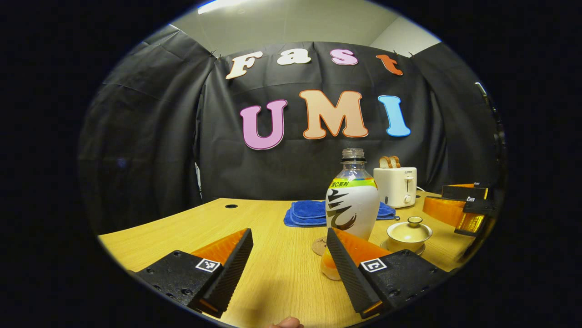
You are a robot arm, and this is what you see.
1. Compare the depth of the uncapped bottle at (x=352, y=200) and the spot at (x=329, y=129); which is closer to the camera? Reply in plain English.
Weighing the uncapped bottle at (x=352, y=200) against the spot at (x=329, y=129) for camera distance, the nearer is the uncapped bottle at (x=352, y=200).
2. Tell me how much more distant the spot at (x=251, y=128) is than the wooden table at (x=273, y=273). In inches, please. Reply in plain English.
Along the optical axis, the spot at (x=251, y=128) is offset behind the wooden table at (x=273, y=273) by 20.5 in.
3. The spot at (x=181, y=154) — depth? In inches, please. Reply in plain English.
The camera is separated from the spot at (x=181, y=154) by 23.2 in.
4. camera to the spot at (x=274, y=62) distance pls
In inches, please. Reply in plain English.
Looking through the camera, the spot at (x=274, y=62) is about 27.1 in away.
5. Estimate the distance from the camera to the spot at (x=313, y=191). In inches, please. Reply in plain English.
The distance from the camera to the spot at (x=313, y=191) is 25.6 in.
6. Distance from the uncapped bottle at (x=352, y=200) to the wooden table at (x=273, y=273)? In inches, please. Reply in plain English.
The straight-line distance between the wooden table at (x=273, y=273) and the uncapped bottle at (x=352, y=200) is 6.3 in.
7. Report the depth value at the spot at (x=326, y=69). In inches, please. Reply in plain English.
The image puts the spot at (x=326, y=69) at a depth of 25.8 in.
